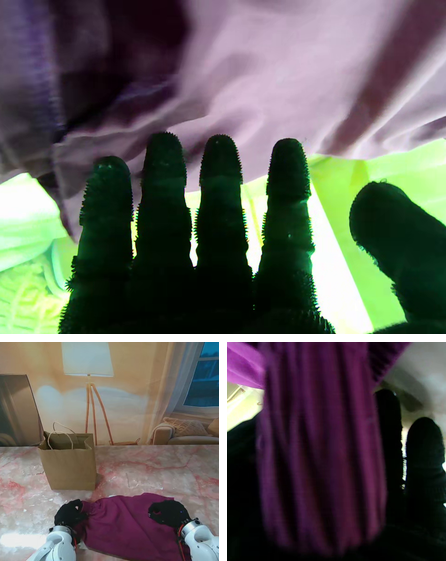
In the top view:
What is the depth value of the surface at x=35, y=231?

366 millimetres

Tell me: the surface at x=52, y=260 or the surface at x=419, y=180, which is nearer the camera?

the surface at x=419, y=180

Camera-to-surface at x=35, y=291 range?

464 millimetres

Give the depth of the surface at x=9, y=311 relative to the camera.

430 millimetres

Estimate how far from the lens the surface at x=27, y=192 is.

217 millimetres

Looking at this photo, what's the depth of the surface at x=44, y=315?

446 millimetres

